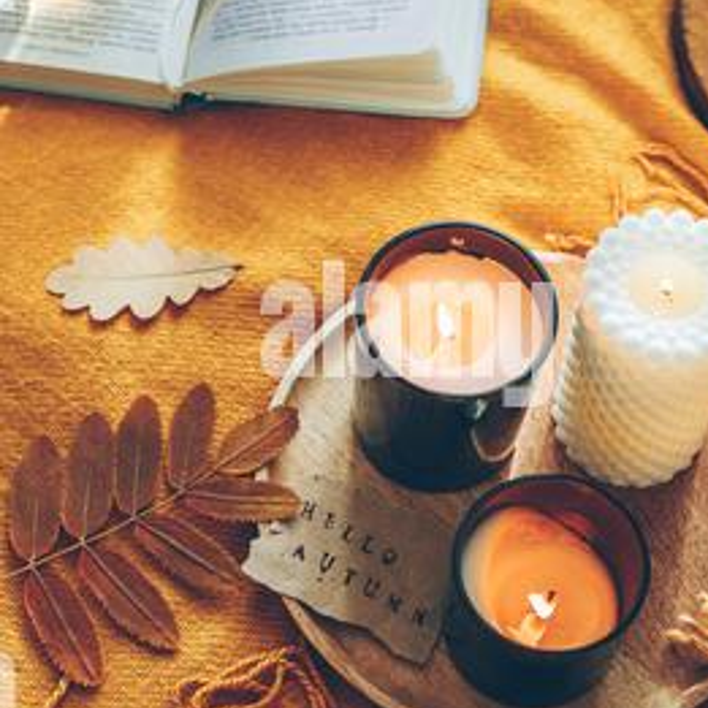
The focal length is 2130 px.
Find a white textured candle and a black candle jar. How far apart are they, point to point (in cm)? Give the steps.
White textured candle: at (652, 348), depth ≈ 87.8 cm
Black candle jar: at (435, 413), depth ≈ 88.8 cm
Offset in the image plane ≈ 9.3 cm
Depth offset = 88.8 − 87.8 = 1.0 cm
Straight-line distance = √(offset in the image plane² + depth offset²) = √(9.3² + 1.0²) = 9.4 cm
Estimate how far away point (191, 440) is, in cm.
98.3
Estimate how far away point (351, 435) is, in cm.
96.1
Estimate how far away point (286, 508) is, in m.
0.942
